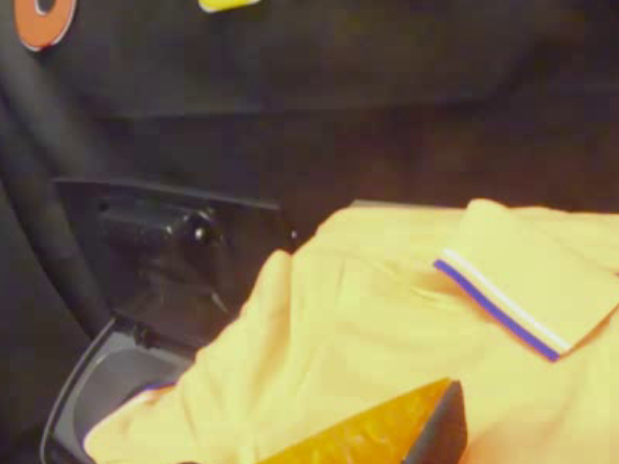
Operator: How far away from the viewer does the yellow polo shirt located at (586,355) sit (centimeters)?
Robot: Roughly 14.9 centimeters.
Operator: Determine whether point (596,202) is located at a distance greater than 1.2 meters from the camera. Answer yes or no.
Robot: no
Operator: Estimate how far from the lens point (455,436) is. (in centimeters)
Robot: Maybe 13.4 centimeters.
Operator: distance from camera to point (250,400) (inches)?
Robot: It's 7.2 inches away.
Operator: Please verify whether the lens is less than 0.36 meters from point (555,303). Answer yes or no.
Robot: yes
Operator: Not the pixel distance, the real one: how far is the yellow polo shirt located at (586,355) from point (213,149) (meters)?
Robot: Roughly 0.734 meters in a straight line.
